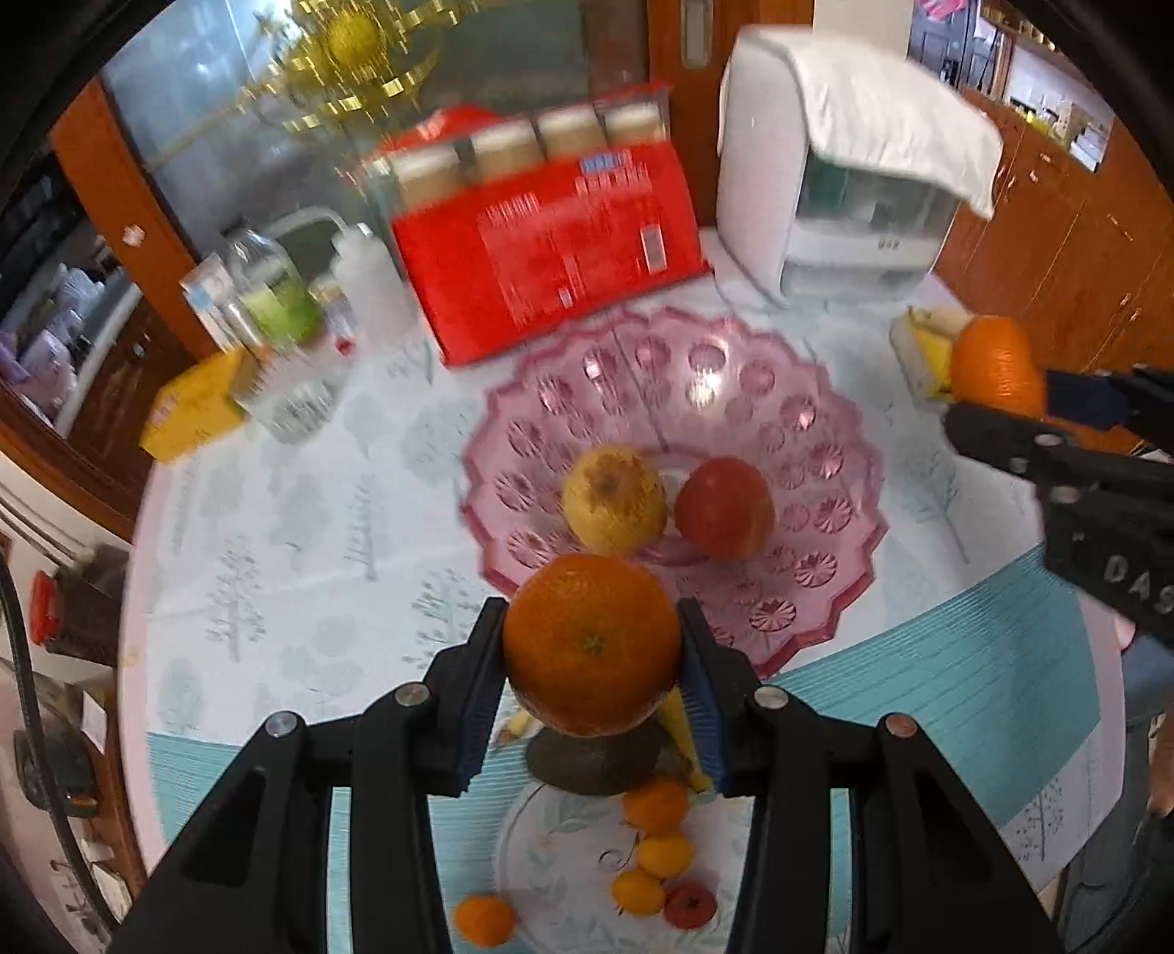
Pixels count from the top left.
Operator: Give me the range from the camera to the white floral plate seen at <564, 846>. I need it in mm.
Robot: ~230 millimetres
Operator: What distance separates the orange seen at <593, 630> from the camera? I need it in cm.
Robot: ~9.5 centimetres
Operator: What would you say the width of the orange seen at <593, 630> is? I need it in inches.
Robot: ~1.6 inches
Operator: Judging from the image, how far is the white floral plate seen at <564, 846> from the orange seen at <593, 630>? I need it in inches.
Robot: ~9.5 inches
